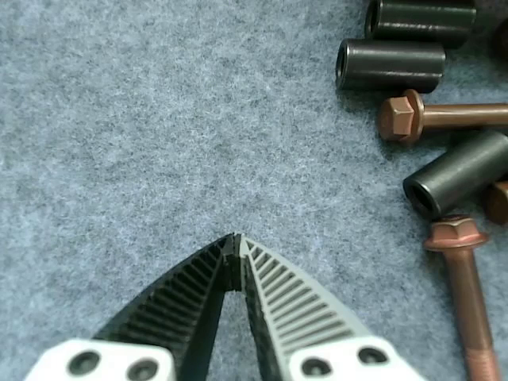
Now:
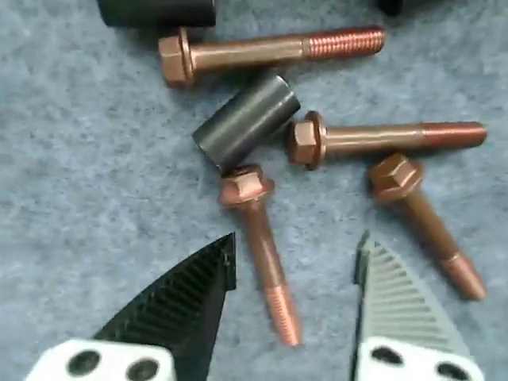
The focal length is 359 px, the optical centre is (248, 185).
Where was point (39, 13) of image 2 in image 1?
[277, 74]
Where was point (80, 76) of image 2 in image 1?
[302, 126]
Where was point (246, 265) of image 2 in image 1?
[441, 324]
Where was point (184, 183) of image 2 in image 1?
[384, 230]
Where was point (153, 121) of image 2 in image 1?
[361, 169]
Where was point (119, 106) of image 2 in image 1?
[332, 153]
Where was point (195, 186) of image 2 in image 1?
[394, 234]
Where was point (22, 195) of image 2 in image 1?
[235, 226]
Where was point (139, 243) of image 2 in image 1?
[334, 286]
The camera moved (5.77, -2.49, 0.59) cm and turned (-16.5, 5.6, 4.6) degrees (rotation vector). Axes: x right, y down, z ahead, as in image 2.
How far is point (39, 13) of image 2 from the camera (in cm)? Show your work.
In image 1: (277, 74)
Lens distortion: small
Without the rotation = (277, 74) rotated by (16.5, -5.6, -4.6) degrees = (228, -55)
Parallax in x = 228 − 39 = 189 px
Pixels from centre = 228 − 248 = -20 px
Depth = (focal length × move right − pixels from centre × move ahead) ÷ parallax = (359 × 5.77 − (-20) × 0.59) ÷ 189 = (2071.43 − (-11.8)) ÷ 189 = 2083.23 ÷ 189 = 11.0 cm
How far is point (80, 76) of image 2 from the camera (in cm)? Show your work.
In image 1: (302, 126)
Lens distortion: small
Without the rotation = (302, 126) rotated by (16.5, -5.6, -4.6) degrees = (260, 9)
Parallax in x = 260 − 80 = 180 px
Pixels from centre = 260 − 248 = 12 px
Depth = (focal length × move right − pixels from centre × move ahead) ÷ parallax = (359 × 5.77 − 12 × 0.59) ÷ 180 = (2071.43 − 7.08) ÷ 180 = 2064.35 ÷ 180 = 11.5 cm
